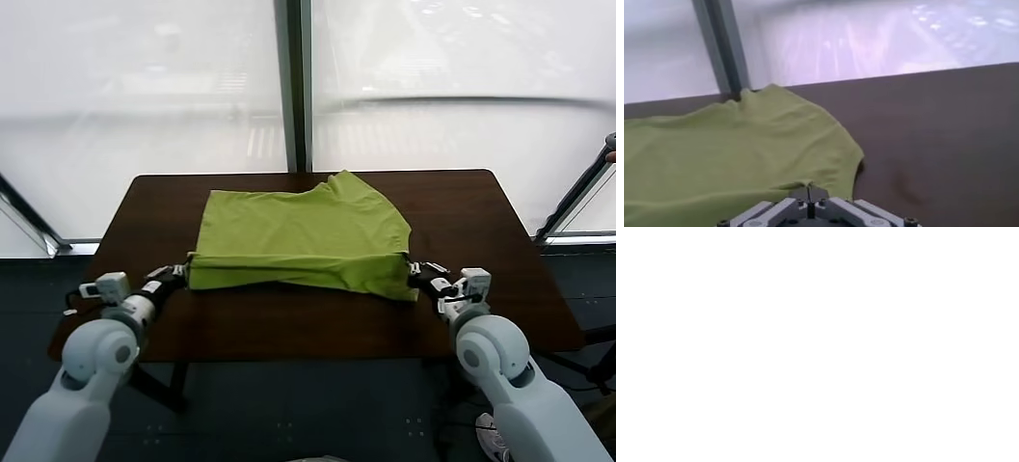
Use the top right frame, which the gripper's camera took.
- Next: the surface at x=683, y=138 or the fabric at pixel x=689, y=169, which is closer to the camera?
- the fabric at pixel x=689, y=169
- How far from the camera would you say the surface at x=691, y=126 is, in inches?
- about 21.7 inches
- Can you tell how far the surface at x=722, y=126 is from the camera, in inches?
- about 21.5 inches
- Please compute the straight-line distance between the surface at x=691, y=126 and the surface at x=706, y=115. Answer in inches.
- about 1.5 inches
